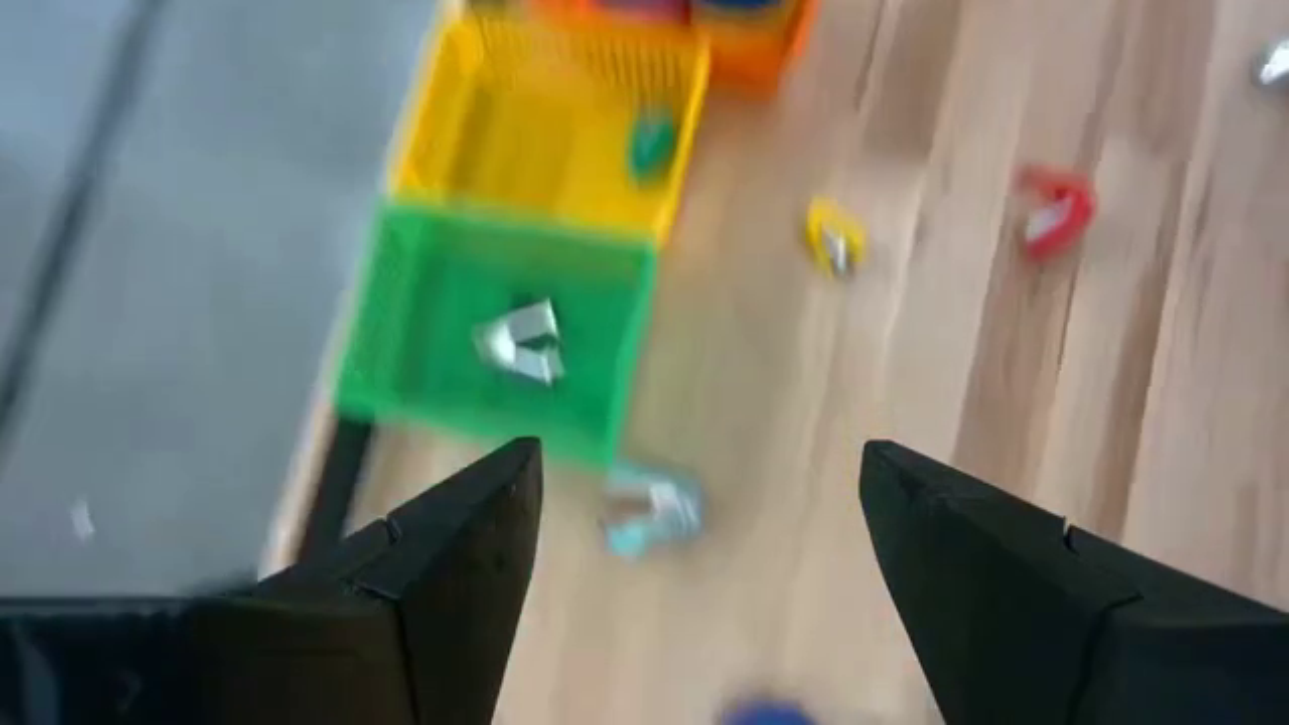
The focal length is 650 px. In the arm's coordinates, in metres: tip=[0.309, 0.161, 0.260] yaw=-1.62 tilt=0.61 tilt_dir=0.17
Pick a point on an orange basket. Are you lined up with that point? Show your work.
Orange basket: at (750, 61)
Spot straight below the gripper: (741, 515)
Error right in the image ≈ 0.015 m
Error up in the image ≈ 0.242 m
Image right, in the arm's axes = (cos(yaw), sin(yaw)) = (cos(-1.62), sin(-1.62)) = (-0.049, -0.999)
Image up, in the arm's axes = (-sin(yaw), cos(yaw)) = (0.999, -0.049)
Move = error right × image right + error up × image up = 0.015 × (-0.049, -0.999) + 0.242 × (0.999, -0.049) = (0.241, -0.027) m
New position = tip + move = (0.309, 0.161) + (0.241, -0.027) = (0.550, 0.134) m
Distance to move = √(0.241² + (-0.027)²) = 0.243 m
Lined up (within 0.02 m)? 0.243 ≥ 0.02, so no
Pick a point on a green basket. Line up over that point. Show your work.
Green basket: at (464, 268)
Spot straight below the gripper: (741, 515)
Error right in the image ≈ -0.158 m
Error up in the image ≈ 0.145 m
Image right, in the arm's axes = (cos(yaw), sin(yaw)) = (cos(-1.62), sin(-1.62)) = (-0.049, -0.999)
Image up, in the arm's axes = (-sin(yaw), cos(yaw)) = (0.999, -0.049)
Move = error right × image right + error up × image up = -0.158 × (-0.049, -0.999) + 0.145 × (0.999, -0.049) = (0.153, 0.151) m
New position = tip + move = (0.309, 0.161) + (0.153, 0.151) = (0.462, 0.312) m
Distance to move = √(0.153² + 0.151²) = 0.215 m
Lined up already (within 0.02 m)? 0.215 ≥ 0.02, so no
